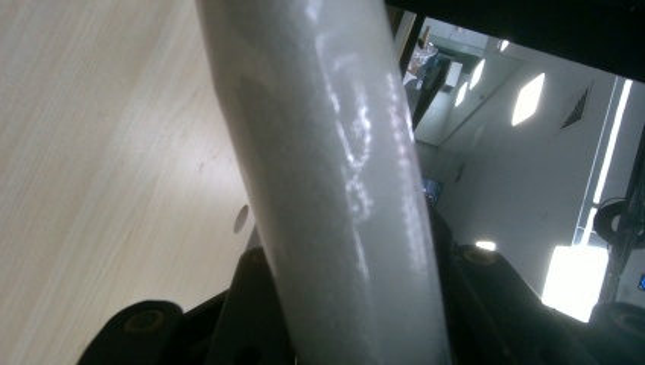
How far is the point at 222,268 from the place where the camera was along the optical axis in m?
0.54

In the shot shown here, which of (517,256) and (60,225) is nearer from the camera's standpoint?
(60,225)

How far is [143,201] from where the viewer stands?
0.28 metres

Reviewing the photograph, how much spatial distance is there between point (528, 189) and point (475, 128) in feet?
3.34

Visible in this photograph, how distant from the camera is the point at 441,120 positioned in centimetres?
362.4

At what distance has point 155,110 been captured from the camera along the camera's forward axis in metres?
0.26

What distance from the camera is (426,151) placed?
144.23 inches

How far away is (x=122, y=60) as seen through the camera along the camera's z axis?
210 millimetres

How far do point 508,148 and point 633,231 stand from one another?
6.356 feet

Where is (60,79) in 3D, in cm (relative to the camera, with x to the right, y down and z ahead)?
(-14.0, -5.5, 17.5)

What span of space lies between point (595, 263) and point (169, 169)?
2.64 m

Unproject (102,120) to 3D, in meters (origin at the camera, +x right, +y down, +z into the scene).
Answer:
(-0.141, -0.040, 0.211)

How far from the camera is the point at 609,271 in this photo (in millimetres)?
1481

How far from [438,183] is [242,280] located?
3.83m

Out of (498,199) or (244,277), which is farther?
(498,199)

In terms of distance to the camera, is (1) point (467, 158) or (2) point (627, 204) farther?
(1) point (467, 158)

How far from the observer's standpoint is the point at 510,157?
3.13 m
